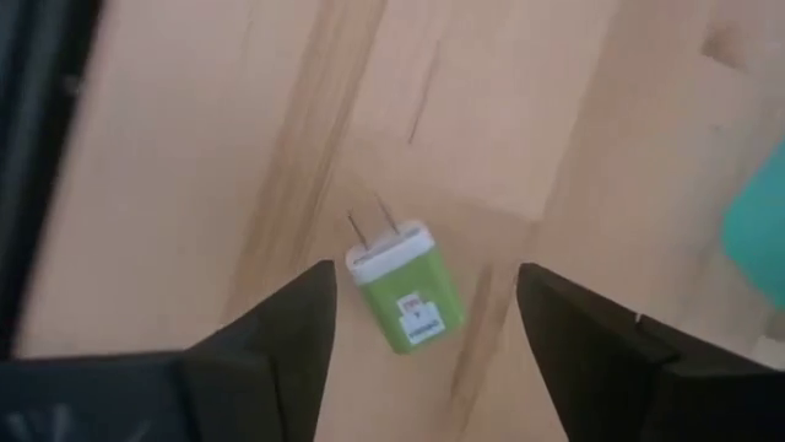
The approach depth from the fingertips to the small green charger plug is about 0.029 m.
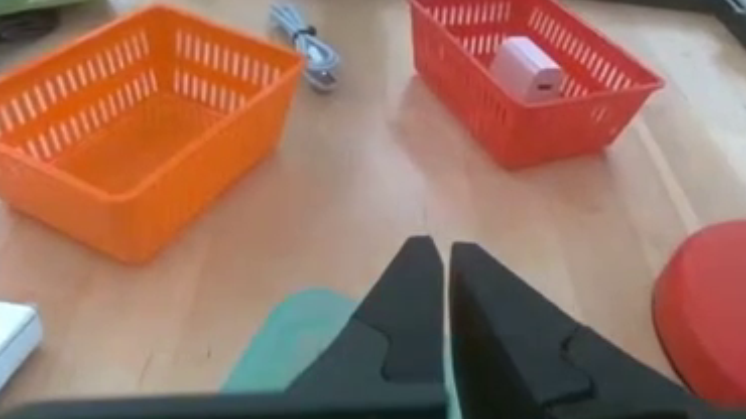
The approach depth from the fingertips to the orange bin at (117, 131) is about 0.275 m.
